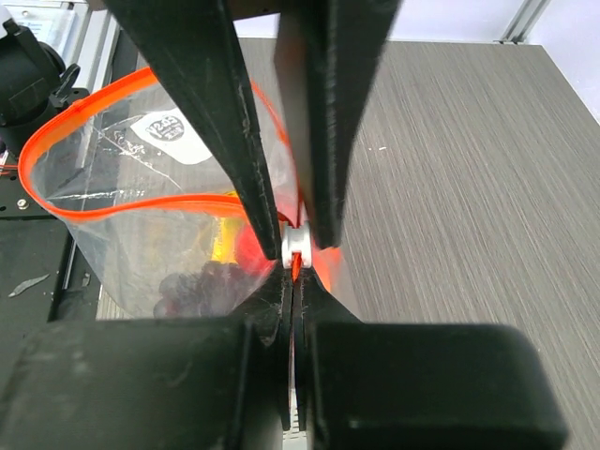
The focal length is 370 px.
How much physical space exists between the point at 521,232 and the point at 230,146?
0.463 metres

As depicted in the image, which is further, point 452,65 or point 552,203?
point 452,65

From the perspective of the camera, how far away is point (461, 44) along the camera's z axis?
64.6cm

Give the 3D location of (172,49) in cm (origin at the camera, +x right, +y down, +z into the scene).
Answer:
(-2.4, -3.3, 6.8)

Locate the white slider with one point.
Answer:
(296,246)

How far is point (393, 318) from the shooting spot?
14.78 inches

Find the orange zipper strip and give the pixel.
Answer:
[70,118]

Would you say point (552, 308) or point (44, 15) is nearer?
point (552, 308)

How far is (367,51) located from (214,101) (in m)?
0.035

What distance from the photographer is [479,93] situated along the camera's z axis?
57.9 cm

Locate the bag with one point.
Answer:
(112, 234)

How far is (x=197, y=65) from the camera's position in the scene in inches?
2.80

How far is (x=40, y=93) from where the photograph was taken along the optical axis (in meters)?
0.350

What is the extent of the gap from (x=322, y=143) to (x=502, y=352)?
2.72 inches

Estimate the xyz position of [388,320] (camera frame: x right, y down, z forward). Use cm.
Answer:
(8.9, 9.7, 37.4)

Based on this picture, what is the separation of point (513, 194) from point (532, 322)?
0.563 ft

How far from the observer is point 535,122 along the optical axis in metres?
0.558

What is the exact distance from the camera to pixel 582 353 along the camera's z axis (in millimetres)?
376

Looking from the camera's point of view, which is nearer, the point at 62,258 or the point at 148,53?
the point at 148,53

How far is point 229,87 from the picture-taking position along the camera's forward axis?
7.6cm
